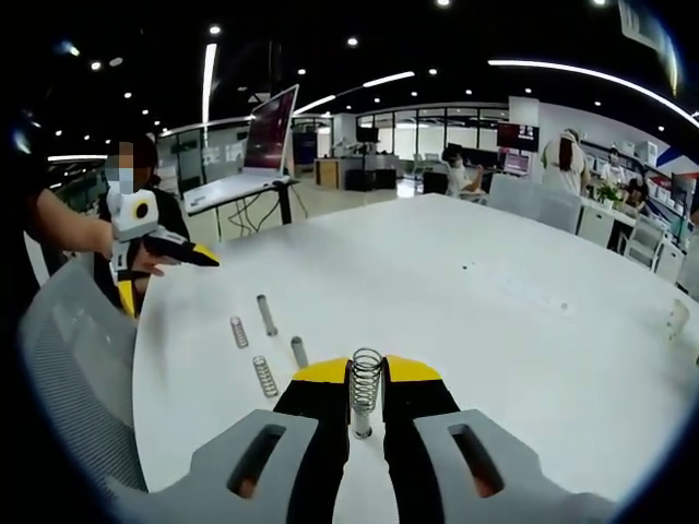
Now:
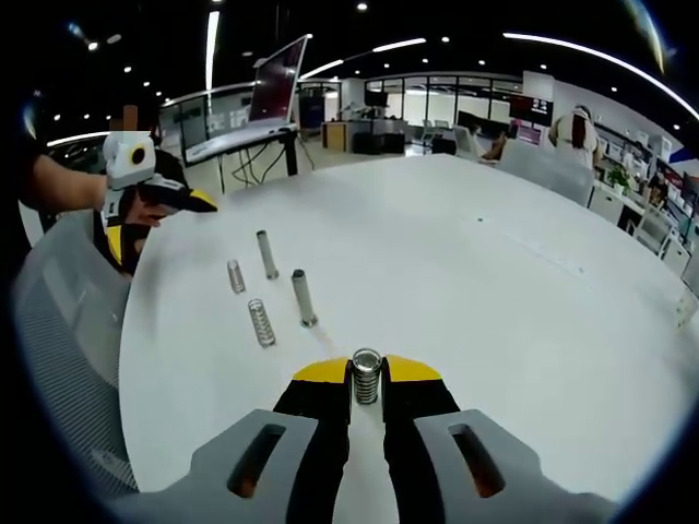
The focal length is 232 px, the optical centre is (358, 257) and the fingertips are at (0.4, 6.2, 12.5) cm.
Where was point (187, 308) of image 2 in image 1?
[195, 359]
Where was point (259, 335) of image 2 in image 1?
[263, 388]
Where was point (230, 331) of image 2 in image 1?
[237, 383]
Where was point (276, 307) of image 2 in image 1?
[277, 362]
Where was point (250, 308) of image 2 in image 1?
[255, 363]
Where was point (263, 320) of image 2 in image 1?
[266, 374]
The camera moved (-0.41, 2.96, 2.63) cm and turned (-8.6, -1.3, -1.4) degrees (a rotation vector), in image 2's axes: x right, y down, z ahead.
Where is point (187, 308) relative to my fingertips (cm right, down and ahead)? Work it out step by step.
In image 1: (195, 359)
Lens distortion: too large to triangulate
Estimated depth ~ 20.9 cm
Right of the camera ~ -19.8 cm
Down from the camera ~ 5.9 cm
From the fingertips = (right, down, depth) - fingertips = (-19.8, 5.9, 20.9) - (0.4, 6.2, 12.5) = (-20.2, -0.3, 8.4) cm
Between the fingers? no
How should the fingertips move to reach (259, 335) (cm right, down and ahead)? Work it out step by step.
In image 1: (263, 388)
Lens distortion: too large to triangulate
Estimated depth ~ 18.6 cm
Right of the camera ~ -8.9 cm
Down from the camera ~ 7.1 cm
From the fingertips = (right, down, depth) - fingertips = (-8.9, 7.1, 18.6) - (0.4, 6.2, 12.5) = (-9.3, 0.9, 6.1) cm
Between the fingers? no
